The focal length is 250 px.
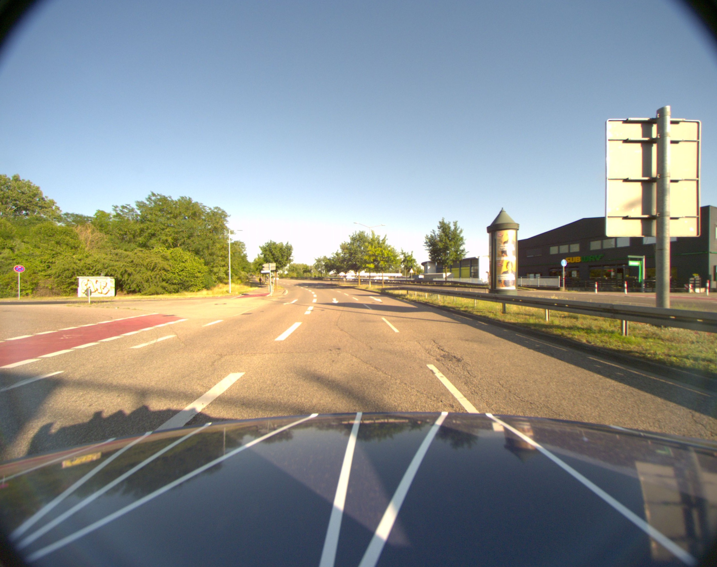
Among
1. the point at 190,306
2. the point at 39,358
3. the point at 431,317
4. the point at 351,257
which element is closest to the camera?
the point at 39,358

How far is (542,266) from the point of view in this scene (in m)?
34.7

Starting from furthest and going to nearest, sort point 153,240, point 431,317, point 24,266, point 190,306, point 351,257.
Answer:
1. point 351,257
2. point 153,240
3. point 24,266
4. point 190,306
5. point 431,317

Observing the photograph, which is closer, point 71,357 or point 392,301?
point 71,357

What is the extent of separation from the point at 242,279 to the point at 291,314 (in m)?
54.3

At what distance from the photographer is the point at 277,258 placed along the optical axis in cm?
3907

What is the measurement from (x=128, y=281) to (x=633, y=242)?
37.6 meters

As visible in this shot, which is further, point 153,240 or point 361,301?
point 153,240

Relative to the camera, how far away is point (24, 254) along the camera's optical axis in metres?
26.0

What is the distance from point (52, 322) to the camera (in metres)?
10.6

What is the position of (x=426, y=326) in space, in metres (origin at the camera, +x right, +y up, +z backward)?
(2.34, -1.40, -8.79)

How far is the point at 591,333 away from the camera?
20.9 ft

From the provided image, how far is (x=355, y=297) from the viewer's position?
75.2 ft

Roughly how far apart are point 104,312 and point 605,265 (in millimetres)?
47634

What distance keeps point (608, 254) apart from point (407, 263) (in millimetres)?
28515

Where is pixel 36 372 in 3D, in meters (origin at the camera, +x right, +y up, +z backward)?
(-6.39, -1.70, -4.97)

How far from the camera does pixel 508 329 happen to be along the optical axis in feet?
24.1

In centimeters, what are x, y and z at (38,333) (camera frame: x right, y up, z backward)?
(-1090, -160, -852)

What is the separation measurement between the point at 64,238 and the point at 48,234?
138 centimetres

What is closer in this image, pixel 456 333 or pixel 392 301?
pixel 456 333

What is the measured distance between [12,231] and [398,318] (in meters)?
49.2

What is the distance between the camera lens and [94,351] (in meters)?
6.46

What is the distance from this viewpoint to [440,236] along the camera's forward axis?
119 ft
